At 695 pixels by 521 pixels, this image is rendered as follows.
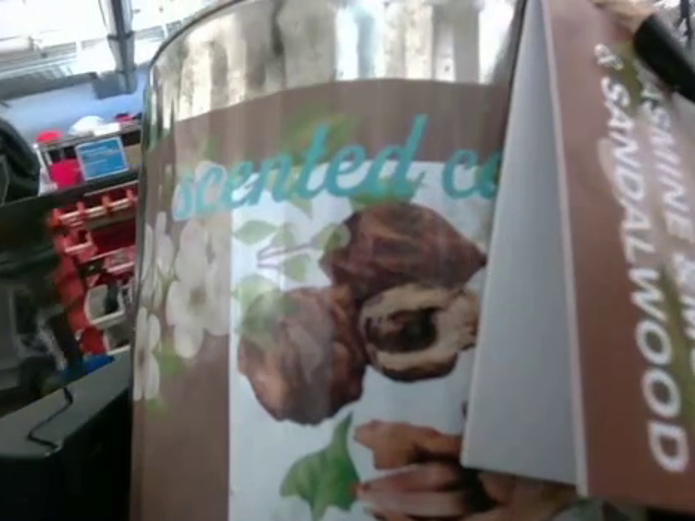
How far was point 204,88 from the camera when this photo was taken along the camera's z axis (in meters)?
0.066

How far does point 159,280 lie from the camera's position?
6.7 centimetres

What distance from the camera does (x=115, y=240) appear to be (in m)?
2.155

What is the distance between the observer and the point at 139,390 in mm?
67

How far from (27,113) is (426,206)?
16.503 ft

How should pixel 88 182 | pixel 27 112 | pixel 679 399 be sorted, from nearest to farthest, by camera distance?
pixel 679 399, pixel 88 182, pixel 27 112

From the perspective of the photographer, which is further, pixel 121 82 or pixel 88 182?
pixel 121 82

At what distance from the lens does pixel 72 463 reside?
58mm

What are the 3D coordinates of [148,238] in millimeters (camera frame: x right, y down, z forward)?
(-31, -3, 71)

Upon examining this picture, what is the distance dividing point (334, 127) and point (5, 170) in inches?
23.88

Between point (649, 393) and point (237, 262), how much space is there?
0.046m

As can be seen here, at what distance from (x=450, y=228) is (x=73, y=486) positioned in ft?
0.189

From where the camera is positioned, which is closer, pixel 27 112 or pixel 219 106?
pixel 219 106

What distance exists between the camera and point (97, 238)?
84.35 inches

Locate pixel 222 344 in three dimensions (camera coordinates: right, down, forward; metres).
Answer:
(-0.016, 0.011, 0.060)

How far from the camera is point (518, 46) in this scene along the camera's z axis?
0.063m

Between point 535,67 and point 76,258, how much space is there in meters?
2.428

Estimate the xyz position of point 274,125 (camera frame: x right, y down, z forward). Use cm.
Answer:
(-1.0, -1.8, 6.2)

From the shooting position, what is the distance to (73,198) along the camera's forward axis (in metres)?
2.034

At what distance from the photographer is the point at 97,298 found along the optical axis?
2160 millimetres

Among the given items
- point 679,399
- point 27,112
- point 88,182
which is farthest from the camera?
point 27,112

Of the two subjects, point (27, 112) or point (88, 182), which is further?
point (27, 112)

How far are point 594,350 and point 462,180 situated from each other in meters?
0.024
